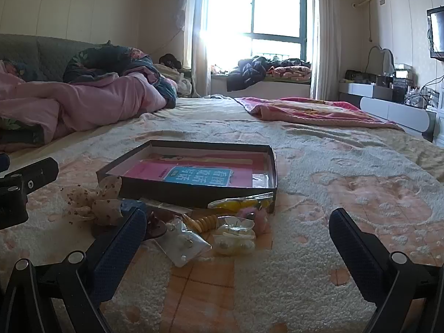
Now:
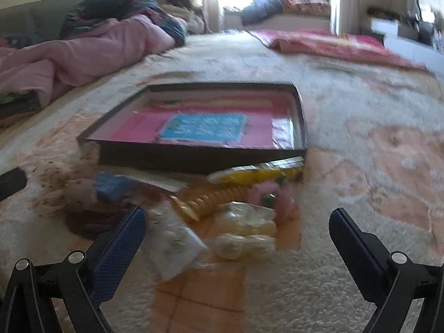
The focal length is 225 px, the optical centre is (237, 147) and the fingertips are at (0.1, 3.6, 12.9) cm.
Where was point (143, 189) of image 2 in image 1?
[159, 212]
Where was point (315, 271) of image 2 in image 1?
[283, 261]
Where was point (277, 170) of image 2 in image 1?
[256, 200]
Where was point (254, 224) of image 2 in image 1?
[240, 230]
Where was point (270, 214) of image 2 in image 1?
[251, 224]
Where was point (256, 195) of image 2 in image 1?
[241, 215]
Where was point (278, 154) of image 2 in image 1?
[257, 190]
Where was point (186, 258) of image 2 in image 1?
[194, 251]
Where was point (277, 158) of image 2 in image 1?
[256, 193]
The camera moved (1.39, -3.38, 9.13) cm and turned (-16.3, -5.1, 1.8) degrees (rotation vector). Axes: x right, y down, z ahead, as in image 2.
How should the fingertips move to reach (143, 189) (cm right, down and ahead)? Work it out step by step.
Same point in image 1: (159, 212)
Lens distortion: too large to triangulate
Depth by eye ~ 21.1 cm
Right of the camera ~ -9.6 cm
Down from the camera ~ 4.3 cm
Offset = (right, down, depth) - fingertips = (-9.6, 4.3, 21.1) - (0.1, 3.6, 12.9) = (-9.7, 0.7, 8.2) cm
Would closing now pinch that exact spot? no
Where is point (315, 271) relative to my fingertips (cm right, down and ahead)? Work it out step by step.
Same point in image 1: (283, 261)
Lens distortion: significant, but it mostly cancels in the depth
Without the rotation = (283, 261) rotated by (16.3, 5.1, -1.8) degrees = (301, 189)
Parallax in y = 189 - 271 = -82 px
Pixels from centre = 189 - 147 = 42 px
Depth = (focal length * move down - pixels from centre * move ahead) / parallax = (225 * (-3.38) - 42 * 9.13) / (-82) = (-760.5 - 383.46) / (-82) = -1143.96 / (-82) = 14.0 cm
Right of the camera ~ 5.7 cm
Down from the camera ~ 9.1 cm
Offset = (right, down, depth) - fingertips = (5.7, 9.1, 14.0) - (0.1, 3.6, 12.9) = (5.6, 5.5, 1.1) cm
Would closing now pinch that exact spot? no
